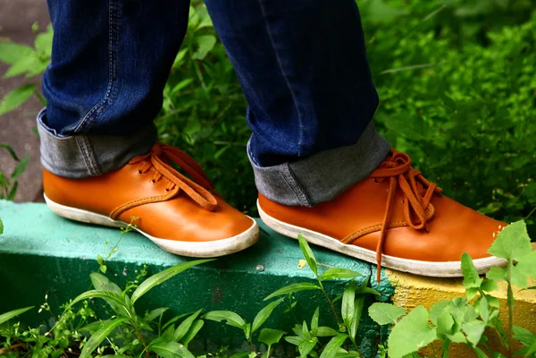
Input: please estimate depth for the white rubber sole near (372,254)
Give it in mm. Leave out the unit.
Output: 1104
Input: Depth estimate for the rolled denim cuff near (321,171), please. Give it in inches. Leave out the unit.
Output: 42.7
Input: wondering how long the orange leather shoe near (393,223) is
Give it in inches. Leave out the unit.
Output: 10.5
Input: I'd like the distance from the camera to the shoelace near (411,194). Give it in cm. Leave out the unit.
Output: 109.6
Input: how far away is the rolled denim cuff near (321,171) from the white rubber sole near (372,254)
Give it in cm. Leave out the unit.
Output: 11.1
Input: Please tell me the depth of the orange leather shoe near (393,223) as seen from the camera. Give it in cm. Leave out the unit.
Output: 109.4
